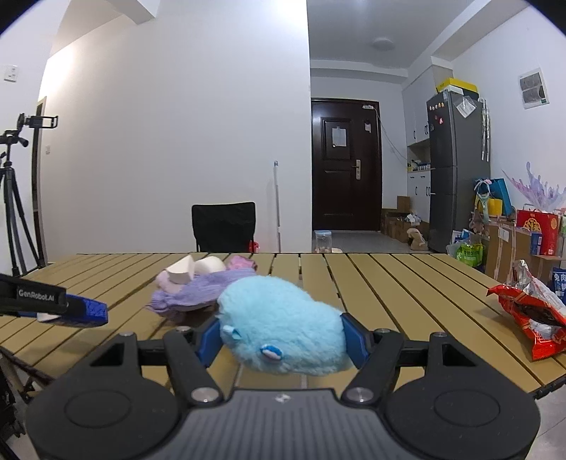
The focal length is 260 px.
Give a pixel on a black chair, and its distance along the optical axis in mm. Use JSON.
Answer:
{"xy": [223, 226], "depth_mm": 1396}

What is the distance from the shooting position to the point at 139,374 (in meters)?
0.063

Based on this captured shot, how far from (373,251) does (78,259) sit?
9.359 feet

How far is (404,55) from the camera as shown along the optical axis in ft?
8.985

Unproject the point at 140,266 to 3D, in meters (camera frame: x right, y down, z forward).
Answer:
(-0.354, 0.027, 0.577)

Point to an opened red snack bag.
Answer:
(530, 318)

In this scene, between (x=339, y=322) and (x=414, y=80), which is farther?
(x=414, y=80)

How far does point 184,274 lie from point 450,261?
0.602 metres

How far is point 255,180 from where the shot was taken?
1.805 m

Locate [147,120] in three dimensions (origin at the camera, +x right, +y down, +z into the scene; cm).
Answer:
(-111.2, -109.9, 171.9)

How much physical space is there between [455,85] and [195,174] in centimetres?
288.1

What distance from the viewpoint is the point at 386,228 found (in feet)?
12.605

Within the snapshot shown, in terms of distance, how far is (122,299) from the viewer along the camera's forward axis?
38.8 cm

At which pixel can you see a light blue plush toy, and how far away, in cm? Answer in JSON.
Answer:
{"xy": [279, 334], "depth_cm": 11.6}

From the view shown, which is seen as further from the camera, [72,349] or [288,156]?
[288,156]

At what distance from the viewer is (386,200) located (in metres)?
4.000

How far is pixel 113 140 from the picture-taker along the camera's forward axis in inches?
69.36

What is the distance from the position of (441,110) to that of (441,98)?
0.457ft

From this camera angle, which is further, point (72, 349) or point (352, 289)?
point (352, 289)

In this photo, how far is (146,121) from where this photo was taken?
172.1cm
